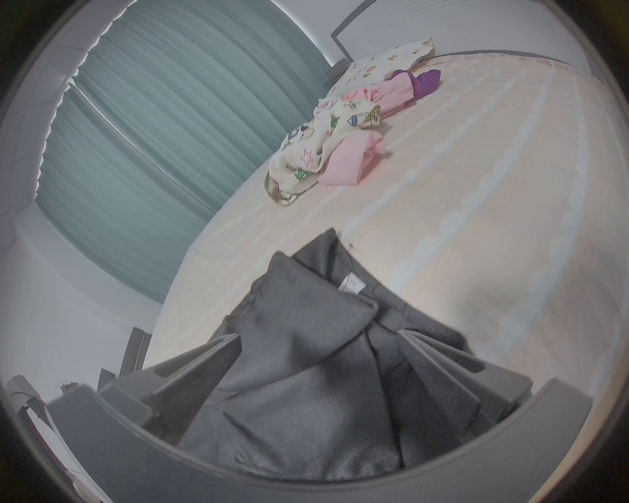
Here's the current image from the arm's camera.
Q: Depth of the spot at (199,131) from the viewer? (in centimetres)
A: roughly 105.9 cm
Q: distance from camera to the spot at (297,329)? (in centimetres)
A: roughly 12.5 cm
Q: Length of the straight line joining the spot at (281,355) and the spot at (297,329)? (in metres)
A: roughly 0.025 m
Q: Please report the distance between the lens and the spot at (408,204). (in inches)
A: roughly 5.7 in
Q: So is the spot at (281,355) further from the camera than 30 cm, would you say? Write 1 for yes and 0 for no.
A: 0
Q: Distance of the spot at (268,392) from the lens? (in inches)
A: roughly 4.2 in
